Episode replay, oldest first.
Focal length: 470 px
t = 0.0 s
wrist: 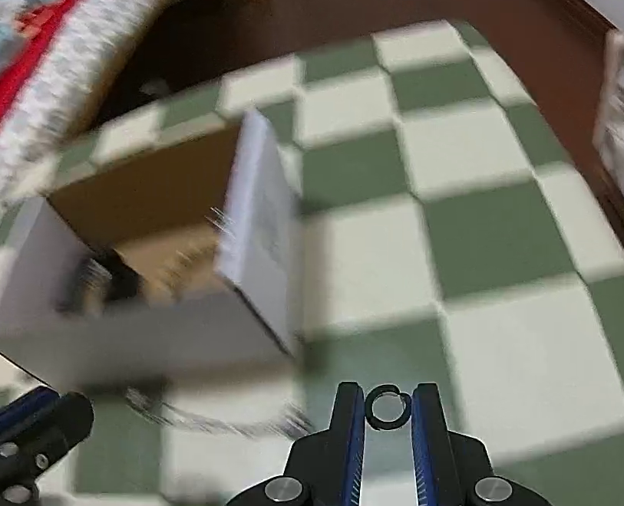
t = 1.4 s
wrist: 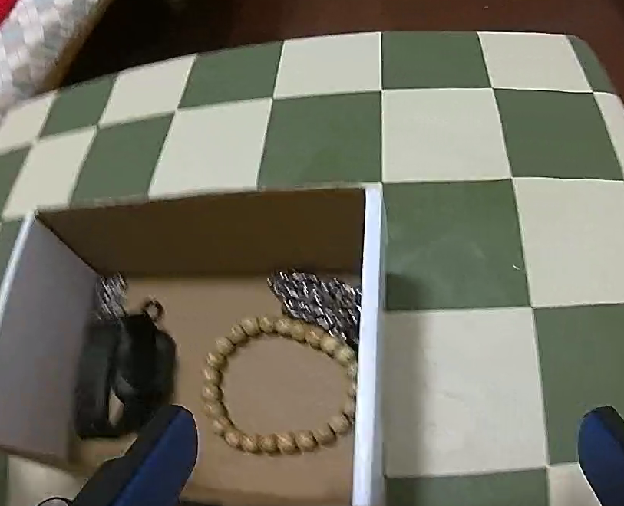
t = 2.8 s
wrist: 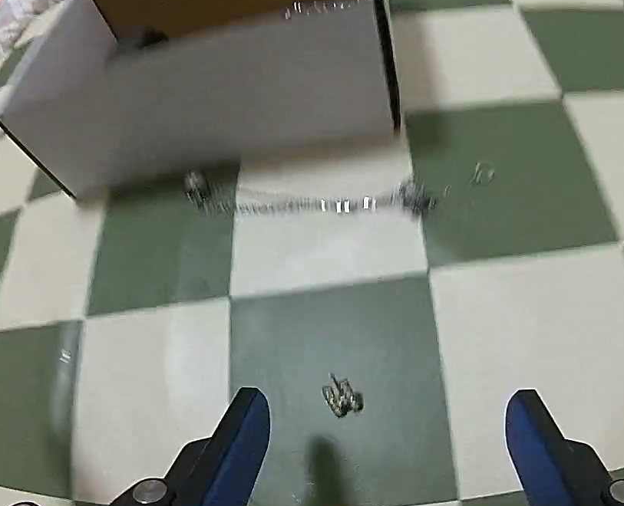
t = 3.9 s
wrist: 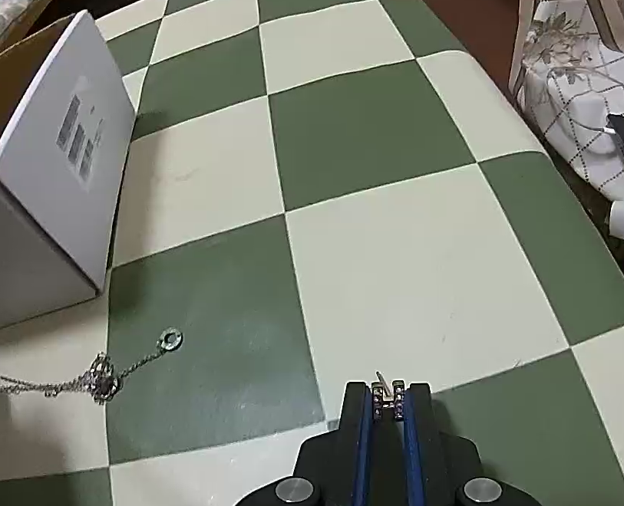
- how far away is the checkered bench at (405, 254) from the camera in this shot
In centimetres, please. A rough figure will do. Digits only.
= 16
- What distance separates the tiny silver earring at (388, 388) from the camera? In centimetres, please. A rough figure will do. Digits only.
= 13
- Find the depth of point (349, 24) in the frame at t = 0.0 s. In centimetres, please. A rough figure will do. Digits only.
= 150
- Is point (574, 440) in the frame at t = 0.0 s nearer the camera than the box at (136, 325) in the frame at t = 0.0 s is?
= yes
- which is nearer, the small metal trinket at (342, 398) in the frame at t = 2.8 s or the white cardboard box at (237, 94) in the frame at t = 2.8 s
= small metal trinket
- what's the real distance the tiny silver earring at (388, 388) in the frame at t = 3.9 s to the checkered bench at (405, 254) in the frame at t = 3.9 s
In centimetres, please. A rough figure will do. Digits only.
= 5
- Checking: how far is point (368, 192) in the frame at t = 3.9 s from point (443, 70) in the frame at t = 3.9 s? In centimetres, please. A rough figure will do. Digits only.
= 9
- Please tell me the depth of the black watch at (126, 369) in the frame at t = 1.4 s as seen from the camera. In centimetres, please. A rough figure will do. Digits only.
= 20
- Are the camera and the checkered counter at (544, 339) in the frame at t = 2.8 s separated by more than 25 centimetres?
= no
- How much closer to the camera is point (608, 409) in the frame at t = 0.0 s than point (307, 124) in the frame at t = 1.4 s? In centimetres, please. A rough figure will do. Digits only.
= 14
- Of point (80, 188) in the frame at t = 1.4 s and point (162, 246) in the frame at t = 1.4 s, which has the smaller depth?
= point (162, 246) in the frame at t = 1.4 s
